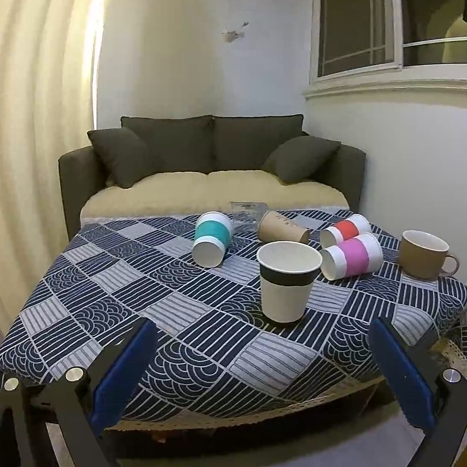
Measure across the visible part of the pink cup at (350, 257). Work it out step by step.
Actual size ~ 5.9 cm
Opposite edges: (347, 240), (354, 275)
Apparent size = sqrt((354 - 347)**2 + (275 - 240)**2) = 36 px
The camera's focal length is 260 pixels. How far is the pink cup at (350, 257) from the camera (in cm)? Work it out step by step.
Depth = focal length * actual size / apparent size = 260 * 5.9 / 36 = 42.6 cm
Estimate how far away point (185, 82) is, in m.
1.302
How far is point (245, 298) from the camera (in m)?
0.371
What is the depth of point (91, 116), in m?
1.263
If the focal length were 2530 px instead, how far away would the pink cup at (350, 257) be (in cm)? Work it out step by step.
Depth = focal length * actual size / apparent size = 2530 * 5.9 / 36 = 414.6 cm
